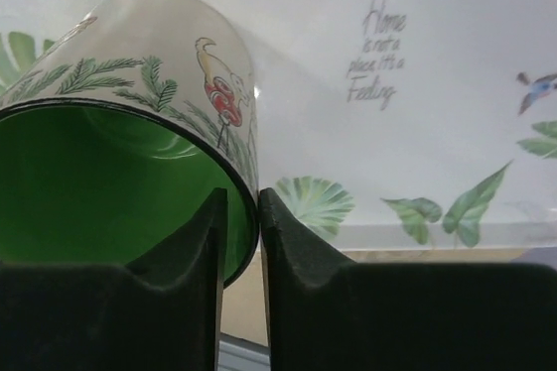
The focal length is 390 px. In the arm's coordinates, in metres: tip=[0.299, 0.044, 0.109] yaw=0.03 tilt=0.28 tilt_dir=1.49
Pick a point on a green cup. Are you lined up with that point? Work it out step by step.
Green cup: pixel (98, 153)
Going straight down, the gripper lands at: (242, 194)
Error right in the picture: about -0.071 m
Error up in the picture: about -0.013 m (as if seen from straight overhead; perspective puts the point's pixel above the landing spot)
Picture right, in the arm's axes = (cos(yaw), sin(yaw)) = (cos(0.03), sin(0.03)) = (1.000, 0.030)
Picture up, in the arm's axes = (-sin(yaw), cos(yaw)) = (-0.030, 1.000)
Move = error right * picture right + error up * picture up = -0.071 * (1.000, 0.030) + (-0.013) * (-0.030, 1.000) = (-0.071, -0.015) m
Target = tip + move = (0.299, 0.044) + (-0.071, -0.015) = (0.228, 0.029) m
Distance to move = sqrt((-0.071)^2 + (-0.015)^2) = 0.073 m
Lined up (within 0.02 m)? 0.073 >= 0.02, so no
